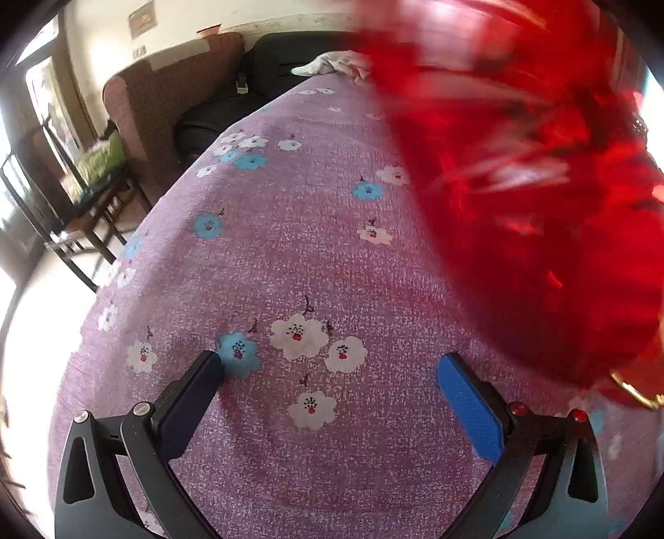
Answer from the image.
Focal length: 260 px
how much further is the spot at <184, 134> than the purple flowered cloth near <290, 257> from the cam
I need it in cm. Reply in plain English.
My estimate is 77.3 cm.

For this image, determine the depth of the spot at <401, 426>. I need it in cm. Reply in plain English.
Roughly 9.1 cm from the viewpoint.

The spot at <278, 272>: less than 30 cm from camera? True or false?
True

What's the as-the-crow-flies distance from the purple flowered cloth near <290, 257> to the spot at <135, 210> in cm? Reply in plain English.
Around 141.6 cm.

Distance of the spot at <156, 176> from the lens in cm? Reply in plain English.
It's 92.1 cm away.

